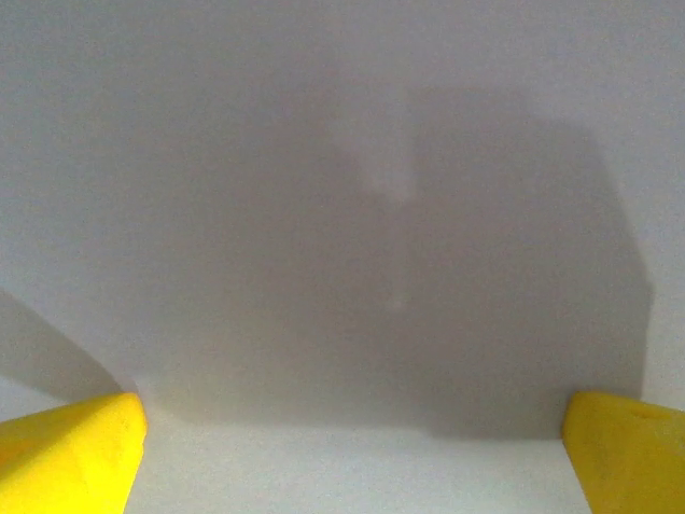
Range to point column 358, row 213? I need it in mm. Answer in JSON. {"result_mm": 80}
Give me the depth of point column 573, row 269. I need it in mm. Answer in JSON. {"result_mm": 82}
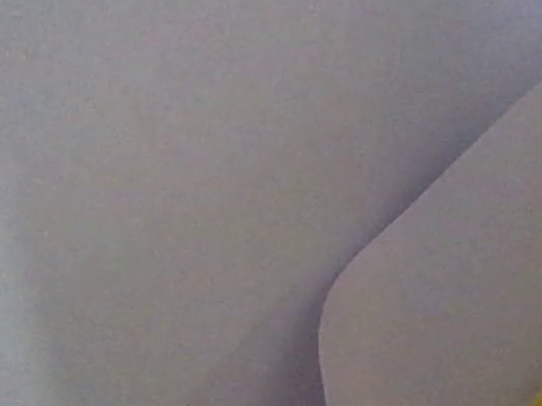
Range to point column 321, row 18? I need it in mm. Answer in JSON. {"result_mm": 102}
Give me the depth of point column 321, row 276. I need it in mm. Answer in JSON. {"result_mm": 97}
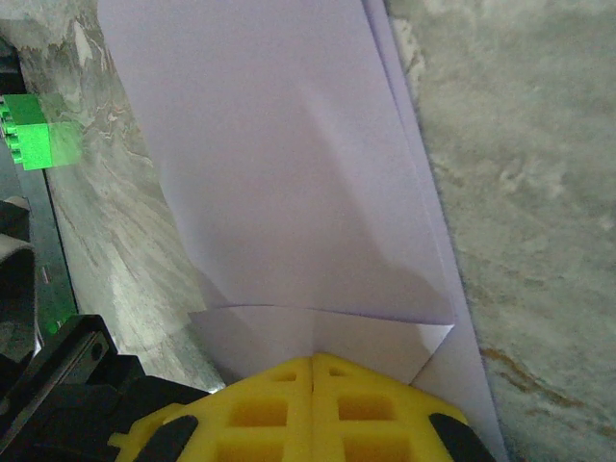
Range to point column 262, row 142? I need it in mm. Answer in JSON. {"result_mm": 86}
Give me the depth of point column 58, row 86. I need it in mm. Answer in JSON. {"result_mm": 219}
